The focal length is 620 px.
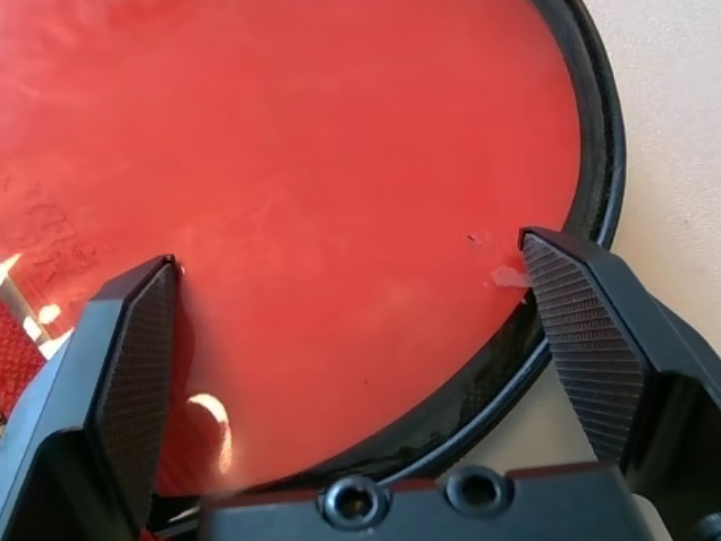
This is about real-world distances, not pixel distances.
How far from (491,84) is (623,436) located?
87 mm

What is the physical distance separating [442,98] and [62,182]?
0.279ft

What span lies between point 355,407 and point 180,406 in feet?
0.108

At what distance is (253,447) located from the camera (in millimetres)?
118

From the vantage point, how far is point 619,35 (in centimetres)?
17.2

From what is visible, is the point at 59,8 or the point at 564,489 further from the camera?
the point at 59,8

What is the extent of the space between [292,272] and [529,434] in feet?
0.219

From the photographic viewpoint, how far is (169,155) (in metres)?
0.132

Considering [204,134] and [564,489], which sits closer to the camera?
[564,489]

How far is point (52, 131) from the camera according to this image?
5.13 inches

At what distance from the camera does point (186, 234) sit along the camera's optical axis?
0.415 ft

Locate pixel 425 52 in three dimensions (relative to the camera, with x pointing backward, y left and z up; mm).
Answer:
(-145, -15, 52)

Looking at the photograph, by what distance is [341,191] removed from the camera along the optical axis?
0.436ft

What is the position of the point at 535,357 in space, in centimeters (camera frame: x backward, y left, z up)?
(-12.7, -3.5, -1.7)

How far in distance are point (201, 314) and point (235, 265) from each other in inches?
0.47

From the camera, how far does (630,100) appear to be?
167mm

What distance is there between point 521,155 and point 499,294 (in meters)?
0.033

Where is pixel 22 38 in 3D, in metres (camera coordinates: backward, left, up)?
(-0.136, 0.077, 0.053)

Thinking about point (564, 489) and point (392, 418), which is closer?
point (564, 489)

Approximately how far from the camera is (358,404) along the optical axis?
12.1cm

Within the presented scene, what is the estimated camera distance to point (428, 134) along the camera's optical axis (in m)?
0.139
